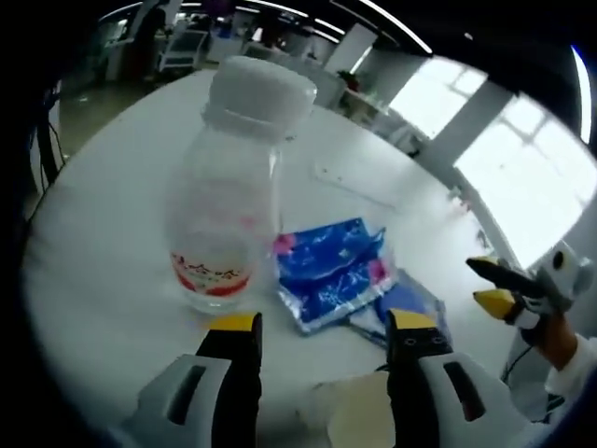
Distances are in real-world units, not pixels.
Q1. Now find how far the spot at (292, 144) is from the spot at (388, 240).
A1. Approx. 28.2 cm.

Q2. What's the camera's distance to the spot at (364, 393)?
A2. Approx. 10.7 cm.

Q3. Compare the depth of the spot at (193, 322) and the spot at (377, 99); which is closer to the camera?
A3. The spot at (193, 322).

